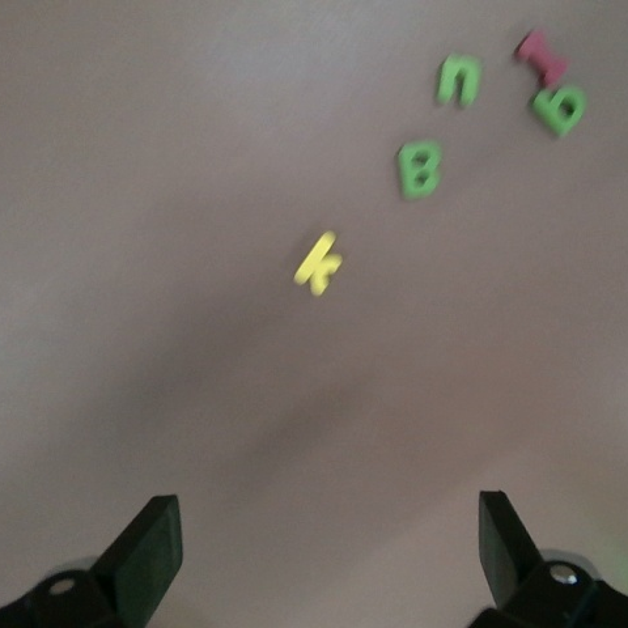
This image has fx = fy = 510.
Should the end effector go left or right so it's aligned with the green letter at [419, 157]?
Right.
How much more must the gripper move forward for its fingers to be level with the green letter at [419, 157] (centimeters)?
18 centimeters.
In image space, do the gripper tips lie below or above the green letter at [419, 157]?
Below.
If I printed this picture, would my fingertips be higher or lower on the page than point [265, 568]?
Higher.
